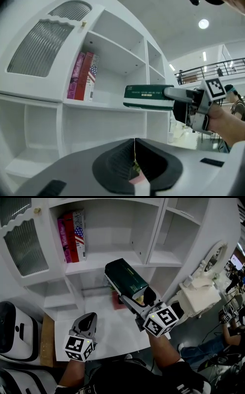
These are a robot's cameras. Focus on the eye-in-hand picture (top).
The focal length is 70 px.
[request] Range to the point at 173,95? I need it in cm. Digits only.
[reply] 16
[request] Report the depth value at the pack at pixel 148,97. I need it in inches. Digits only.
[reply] 8
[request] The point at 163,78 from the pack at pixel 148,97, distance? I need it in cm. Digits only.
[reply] 55
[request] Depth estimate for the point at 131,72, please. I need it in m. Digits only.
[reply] 0.59
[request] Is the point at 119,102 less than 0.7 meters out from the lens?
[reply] yes
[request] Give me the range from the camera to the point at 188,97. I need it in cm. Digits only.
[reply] 14
